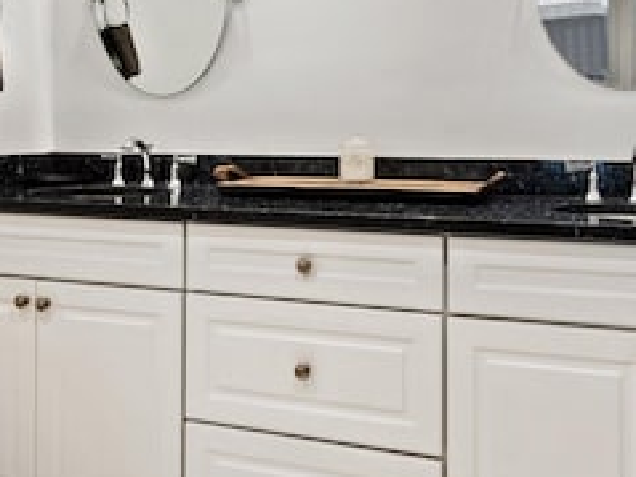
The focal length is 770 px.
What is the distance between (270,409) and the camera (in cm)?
181

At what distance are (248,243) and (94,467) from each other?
705 millimetres

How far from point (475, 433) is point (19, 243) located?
3.98 feet

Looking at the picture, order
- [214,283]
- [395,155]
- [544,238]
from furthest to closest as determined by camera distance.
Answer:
[395,155], [214,283], [544,238]

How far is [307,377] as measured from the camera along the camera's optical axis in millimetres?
1768

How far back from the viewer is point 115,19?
2.57 meters

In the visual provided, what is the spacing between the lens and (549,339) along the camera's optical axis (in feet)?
5.15

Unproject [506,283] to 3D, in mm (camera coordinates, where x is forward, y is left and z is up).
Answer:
(1592, -390, -85)

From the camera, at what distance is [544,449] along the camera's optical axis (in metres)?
1.60

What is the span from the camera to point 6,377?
2073 mm

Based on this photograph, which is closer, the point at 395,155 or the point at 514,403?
the point at 514,403

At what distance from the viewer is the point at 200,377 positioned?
73.7 inches

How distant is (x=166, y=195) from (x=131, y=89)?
0.58 metres

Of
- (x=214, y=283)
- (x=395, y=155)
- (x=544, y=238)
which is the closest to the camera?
(x=544, y=238)

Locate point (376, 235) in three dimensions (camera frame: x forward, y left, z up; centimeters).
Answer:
(167, -13, 1)

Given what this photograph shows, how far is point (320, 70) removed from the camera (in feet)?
7.68

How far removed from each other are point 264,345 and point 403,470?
1.32 feet

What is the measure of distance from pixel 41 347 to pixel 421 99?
124 centimetres

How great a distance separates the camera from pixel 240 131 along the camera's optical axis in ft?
8.06

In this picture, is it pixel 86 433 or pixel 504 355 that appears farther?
pixel 86 433

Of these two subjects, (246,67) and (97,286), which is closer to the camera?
(97,286)

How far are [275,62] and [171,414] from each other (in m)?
1.10

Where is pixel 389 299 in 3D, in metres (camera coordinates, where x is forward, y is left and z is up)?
(1.68, -0.16, -0.12)
